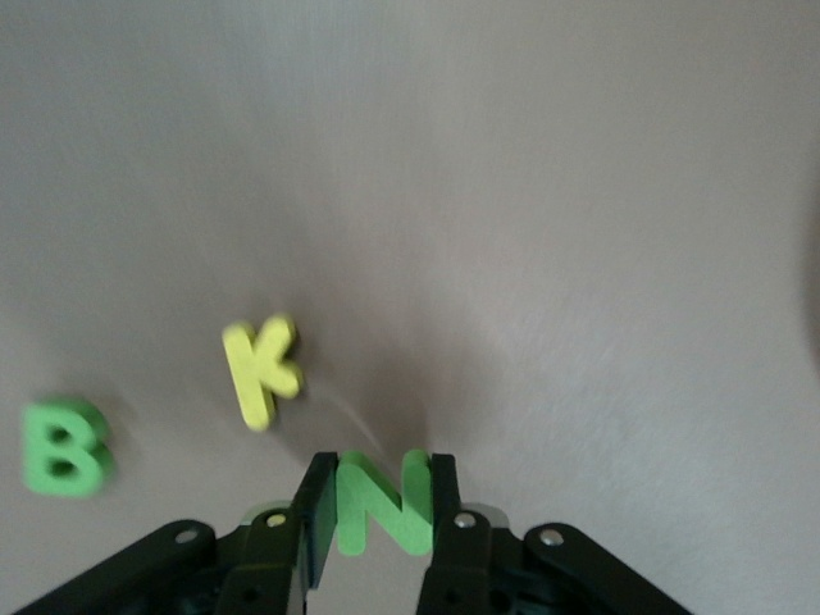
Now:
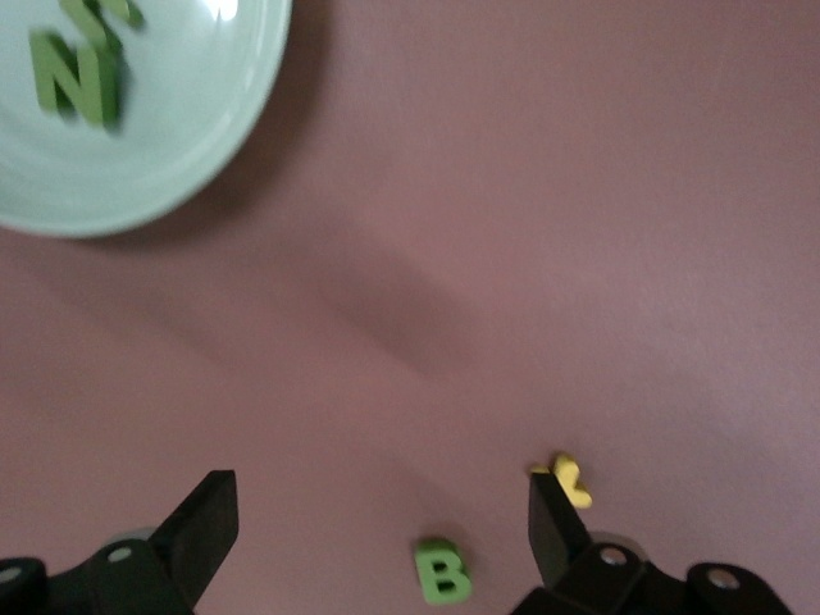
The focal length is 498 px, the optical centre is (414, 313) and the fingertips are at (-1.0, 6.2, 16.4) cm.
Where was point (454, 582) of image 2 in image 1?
[75, 465]
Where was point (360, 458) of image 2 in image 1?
out of view
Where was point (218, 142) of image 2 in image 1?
out of view
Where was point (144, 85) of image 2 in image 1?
out of view
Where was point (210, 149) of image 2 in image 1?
out of view
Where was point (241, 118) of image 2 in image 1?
out of view
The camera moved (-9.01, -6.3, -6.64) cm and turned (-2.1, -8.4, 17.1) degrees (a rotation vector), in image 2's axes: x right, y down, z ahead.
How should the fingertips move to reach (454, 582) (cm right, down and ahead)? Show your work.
Match in image 1: (75, 465)
Lens distortion: small
With the camera's turn undone = (75, 465) rotated by (2.1, 8.4, -17.1) degrees = (225, 509)
Disparity in x = 225 − 454 = -229 px
Pixels from centre = 225 − 414 = -189 px
Depth = (focal length × move right − pixels from centre × move ahead) ÷ disparity = (498 × (-9.01) − (-189) × (-6.64)) ÷ (-229) = (-4486.98 − 1254.96) ÷ (-229) = -5741.94 ÷ (-229) = 25.1 cm
Right of the camera = (x − centre x) × depth ÷ focal length = (454 − 414) × 25.1 ÷ 498 = 2.0 cm
Down from the camera = (y − centre y) × depth ÷ focal length = (582 − 313) × 25.1 ÷ 498 = 13.6 cm
From the fingertips = (right, down, depth) − fingertips = (2.0, 13.6, 25.1) − (-1.0, 6.2, 16.4) = (3.0, 7.4, 8.7) cm
Between the fingers? no
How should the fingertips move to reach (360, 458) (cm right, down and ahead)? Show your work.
Match in image 1: out of view, so can't triangulate
Depth ≈ 24.5 cm
Right of the camera = (x − centre x) × depth ÷ focal length = (360 − 414) × 24.5 ÷ 498 = -2.7 cm
Down from the camera = (y − centre y) × depth ÷ focal length = (458 − 313) × 24.5 ÷ 498 = 7.1 cm
From the fingertips = (right, down, depth) − fingertips = (-2.7, 7.1, 24.5) − (-1.0, 6.2, 16.4) = (-1.7, 0.9, 8.1) cm
Between the fingers? no
